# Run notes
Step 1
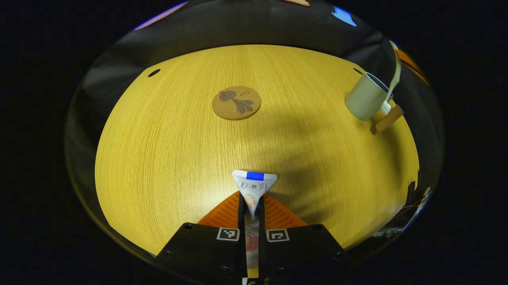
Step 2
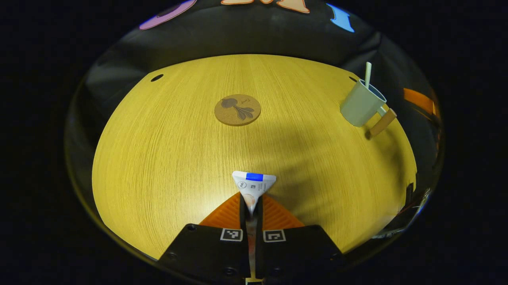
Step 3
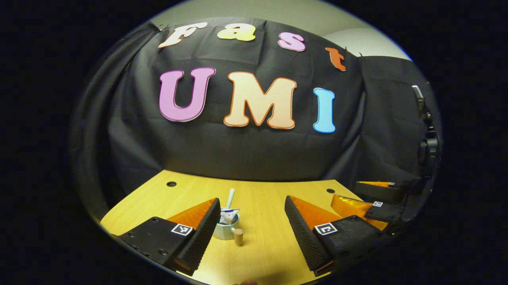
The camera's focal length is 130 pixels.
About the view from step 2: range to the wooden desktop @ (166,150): 17cm
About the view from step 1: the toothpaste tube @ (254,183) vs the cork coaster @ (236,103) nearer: the toothpaste tube
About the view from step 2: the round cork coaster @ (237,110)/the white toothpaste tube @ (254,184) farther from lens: the round cork coaster
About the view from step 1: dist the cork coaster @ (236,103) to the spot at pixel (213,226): 20cm
